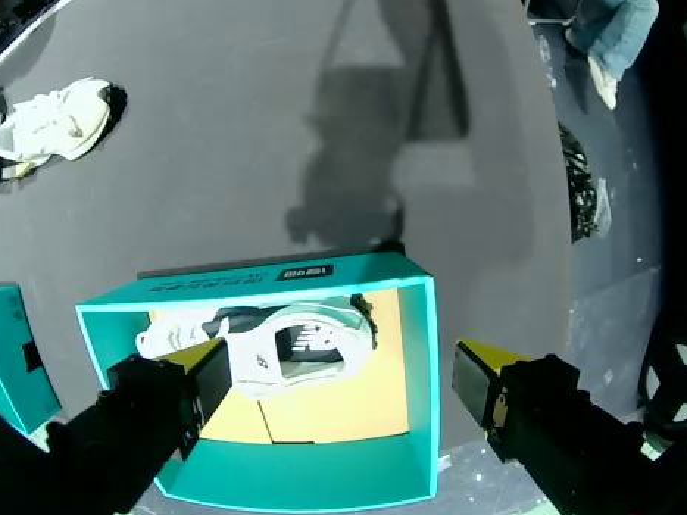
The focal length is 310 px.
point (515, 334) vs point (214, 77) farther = point (515, 334)
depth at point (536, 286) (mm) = 396
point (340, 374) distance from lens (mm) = 290
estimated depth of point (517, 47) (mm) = 336
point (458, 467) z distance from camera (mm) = 1348
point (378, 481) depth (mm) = 332
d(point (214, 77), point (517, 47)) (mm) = 445
